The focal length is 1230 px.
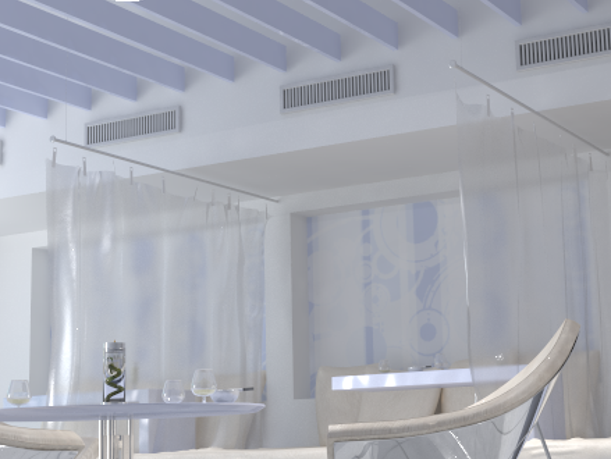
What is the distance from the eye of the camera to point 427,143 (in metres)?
6.64

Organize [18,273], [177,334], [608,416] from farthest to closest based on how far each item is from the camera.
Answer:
1. [18,273]
2. [177,334]
3. [608,416]

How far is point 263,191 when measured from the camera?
307 inches

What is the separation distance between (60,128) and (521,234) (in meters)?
3.31

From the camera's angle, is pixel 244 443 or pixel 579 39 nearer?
pixel 579 39

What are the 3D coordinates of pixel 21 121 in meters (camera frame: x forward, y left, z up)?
(7.87, 1.77, 0.68)

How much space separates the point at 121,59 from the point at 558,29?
7.75 ft

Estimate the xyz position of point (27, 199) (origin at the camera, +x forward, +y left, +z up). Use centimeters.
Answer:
(793, 174, 19)

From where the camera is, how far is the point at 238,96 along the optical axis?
7.00 metres

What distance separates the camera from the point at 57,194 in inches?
247

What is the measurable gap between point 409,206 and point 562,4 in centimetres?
203

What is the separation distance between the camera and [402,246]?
7670 millimetres

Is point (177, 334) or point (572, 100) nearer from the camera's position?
point (572, 100)

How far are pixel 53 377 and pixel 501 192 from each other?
2.40 metres

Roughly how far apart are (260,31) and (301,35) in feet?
2.28

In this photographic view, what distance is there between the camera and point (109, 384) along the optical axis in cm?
347

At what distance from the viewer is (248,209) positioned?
772cm

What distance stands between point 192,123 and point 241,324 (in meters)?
1.24

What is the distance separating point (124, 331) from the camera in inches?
259

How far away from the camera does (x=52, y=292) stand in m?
6.24

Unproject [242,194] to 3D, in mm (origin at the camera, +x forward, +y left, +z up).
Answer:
(7878, 393, 226)

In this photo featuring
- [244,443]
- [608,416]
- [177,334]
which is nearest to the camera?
[608,416]

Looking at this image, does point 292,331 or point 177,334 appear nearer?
point 177,334
